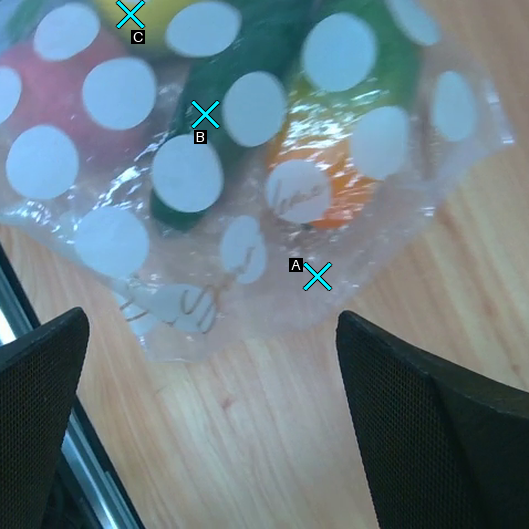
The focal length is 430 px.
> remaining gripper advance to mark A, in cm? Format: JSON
{"result_cm": 7.9}
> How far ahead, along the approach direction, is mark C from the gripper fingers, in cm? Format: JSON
{"result_cm": 11.2}
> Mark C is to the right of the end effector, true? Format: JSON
{"result": false}
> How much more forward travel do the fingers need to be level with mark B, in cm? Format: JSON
{"result_cm": 7.7}
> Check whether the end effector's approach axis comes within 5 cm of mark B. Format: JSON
{"result": true}
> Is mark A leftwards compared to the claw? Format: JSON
{"result": false}
